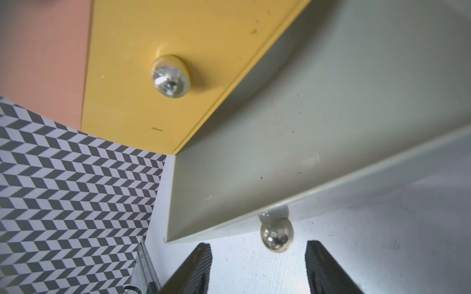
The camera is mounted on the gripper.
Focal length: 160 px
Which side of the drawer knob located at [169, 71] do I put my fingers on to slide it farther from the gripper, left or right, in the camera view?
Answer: Right
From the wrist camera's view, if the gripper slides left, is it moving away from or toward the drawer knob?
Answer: Toward
